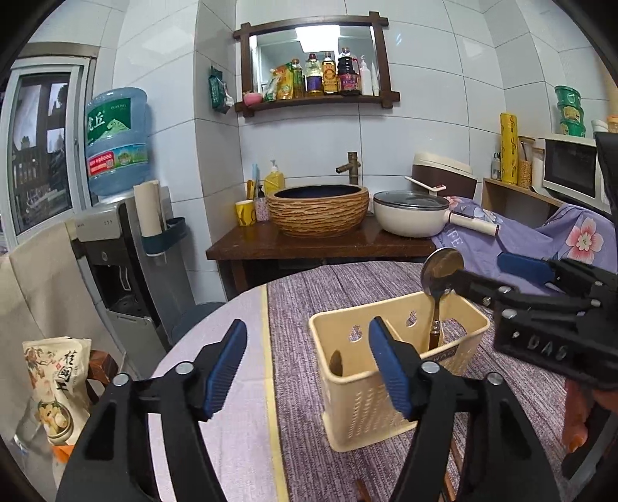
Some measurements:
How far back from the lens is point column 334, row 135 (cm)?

100.3 cm

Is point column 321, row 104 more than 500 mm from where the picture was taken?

Yes

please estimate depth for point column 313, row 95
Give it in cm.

85.7 cm

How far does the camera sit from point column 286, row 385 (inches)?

11.4 in

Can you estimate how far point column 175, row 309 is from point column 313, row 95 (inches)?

42.4 in

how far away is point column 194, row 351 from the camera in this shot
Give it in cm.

34.5 cm

